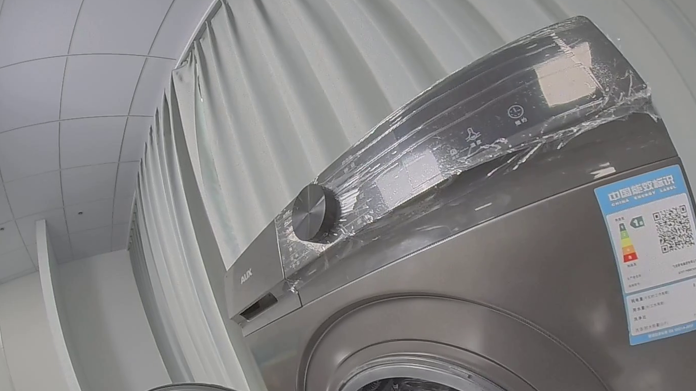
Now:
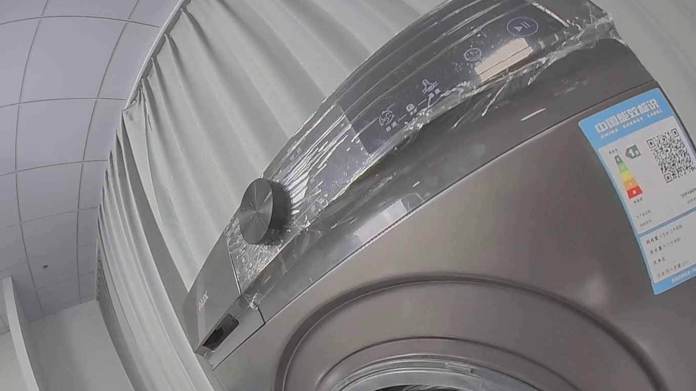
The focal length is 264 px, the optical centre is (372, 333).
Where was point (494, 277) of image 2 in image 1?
[499, 306]
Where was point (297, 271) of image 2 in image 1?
[337, 269]
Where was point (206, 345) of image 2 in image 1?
[243, 315]
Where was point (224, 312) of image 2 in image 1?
[266, 291]
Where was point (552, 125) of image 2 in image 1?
[571, 188]
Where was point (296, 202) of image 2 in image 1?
[345, 211]
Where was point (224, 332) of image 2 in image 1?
[260, 306]
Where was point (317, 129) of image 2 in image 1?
[371, 149]
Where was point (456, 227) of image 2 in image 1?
[475, 260]
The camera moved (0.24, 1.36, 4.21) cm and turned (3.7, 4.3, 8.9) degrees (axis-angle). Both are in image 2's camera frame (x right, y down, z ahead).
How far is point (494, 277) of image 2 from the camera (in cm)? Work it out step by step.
Same point in image 1: (499, 306)
Lens distortion: too large to triangulate
Estimated depth ≈ 15.7 cm
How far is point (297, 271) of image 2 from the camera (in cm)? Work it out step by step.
Same point in image 1: (337, 269)
Lens distortion: small
With the camera's turn undone = (337, 269) rotated by (-3.7, -4.3, -8.9) degrees = (309, 294)
Parallax in y = 294 - 271 = 23 px
Pixels from centre = 294 - 333 = -39 px
Depth = (focal length × move down - pixels from centre × move ahead) / parallax = (264 × 1.36 - (-39) × 4.21) / 23 = (359.04 - (-164.19)) / 23 = 523.23 / 23 = 22.7 cm
